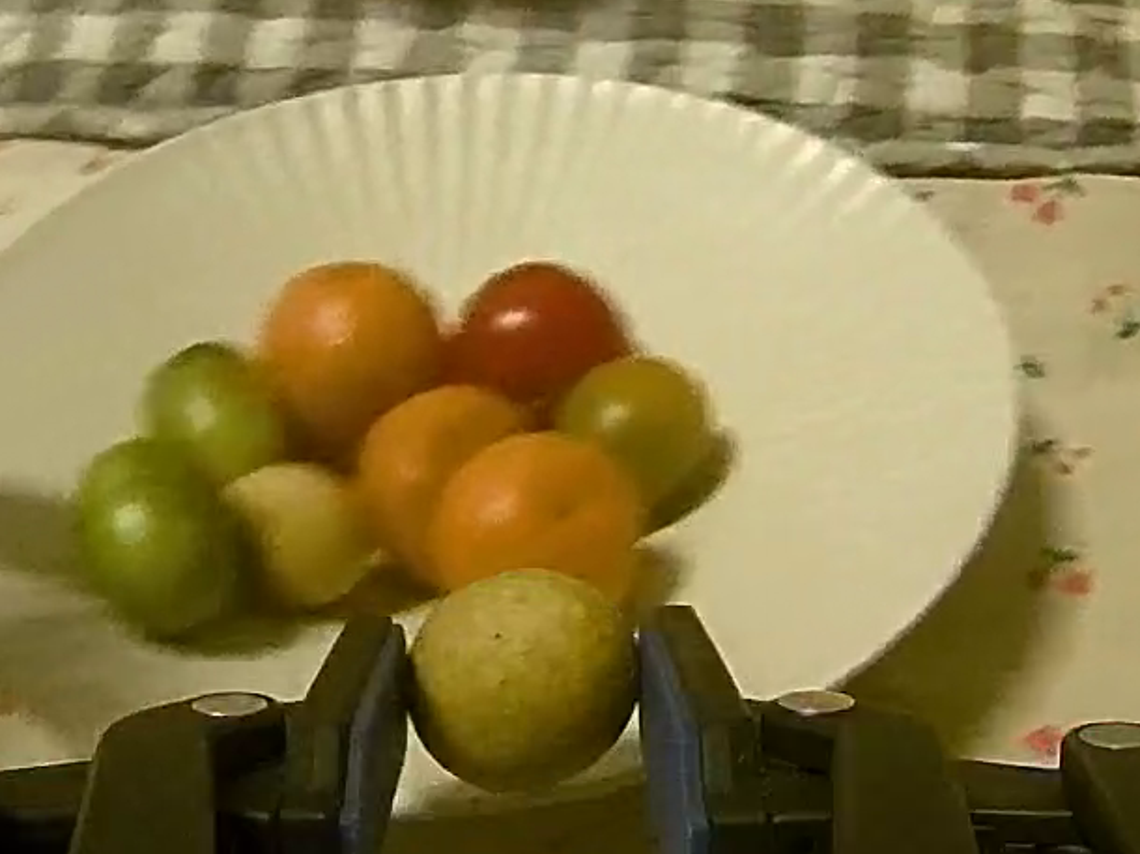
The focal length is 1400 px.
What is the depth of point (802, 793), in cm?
9.5
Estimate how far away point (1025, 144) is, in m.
0.342
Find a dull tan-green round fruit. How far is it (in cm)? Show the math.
Pixel: (527, 681)
Opposite edges: (523, 572), (523, 791)
Apparent size = 791 - 572 = 219 px
Real size ~ 2.2 cm
Depth = focal length * real size / apparent size = 1400 * 2.2 / 219 = 14.1 cm
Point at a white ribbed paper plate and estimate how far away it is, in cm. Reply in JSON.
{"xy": [823, 217], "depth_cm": 29.7}
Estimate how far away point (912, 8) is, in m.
0.371
